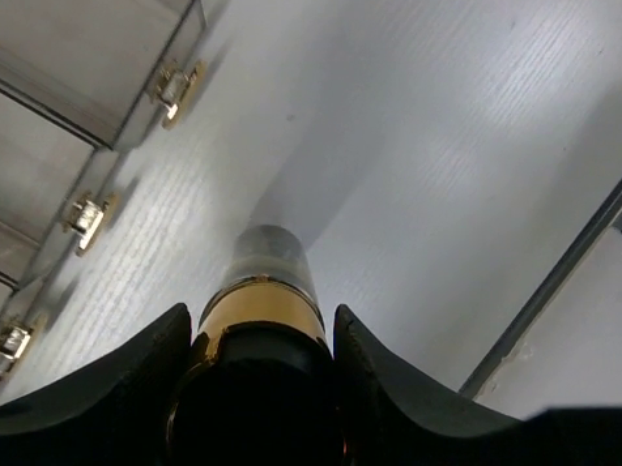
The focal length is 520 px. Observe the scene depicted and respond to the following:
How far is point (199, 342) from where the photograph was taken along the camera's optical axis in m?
0.119

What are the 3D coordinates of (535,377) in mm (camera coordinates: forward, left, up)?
(348, -150, -98)

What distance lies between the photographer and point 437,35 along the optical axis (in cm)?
30.5

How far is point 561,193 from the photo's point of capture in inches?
13.12

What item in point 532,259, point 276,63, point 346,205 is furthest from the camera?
point 532,259

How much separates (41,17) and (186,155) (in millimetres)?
106

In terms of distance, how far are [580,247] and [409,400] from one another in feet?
1.000

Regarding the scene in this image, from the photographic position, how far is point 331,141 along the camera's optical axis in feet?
1.008

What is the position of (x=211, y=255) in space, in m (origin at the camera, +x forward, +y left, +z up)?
(0.308, 0.061, -0.014)

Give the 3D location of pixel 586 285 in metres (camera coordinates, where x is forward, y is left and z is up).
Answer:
(0.341, -0.178, -0.034)

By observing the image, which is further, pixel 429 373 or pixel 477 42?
pixel 429 373

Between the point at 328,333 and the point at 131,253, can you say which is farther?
the point at 328,333

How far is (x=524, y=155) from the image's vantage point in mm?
325

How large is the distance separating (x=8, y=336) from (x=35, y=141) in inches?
4.31

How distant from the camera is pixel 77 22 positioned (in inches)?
10.87

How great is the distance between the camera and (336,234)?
1.041 feet

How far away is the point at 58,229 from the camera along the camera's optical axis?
29.2cm

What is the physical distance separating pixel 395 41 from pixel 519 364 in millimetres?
222

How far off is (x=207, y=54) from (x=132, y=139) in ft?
0.209

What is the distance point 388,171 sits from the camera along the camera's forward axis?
1.034 ft

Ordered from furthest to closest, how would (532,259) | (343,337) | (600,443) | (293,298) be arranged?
(532,259) → (293,298) → (343,337) → (600,443)

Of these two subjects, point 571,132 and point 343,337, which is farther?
point 571,132

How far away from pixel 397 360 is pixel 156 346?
1.97 inches
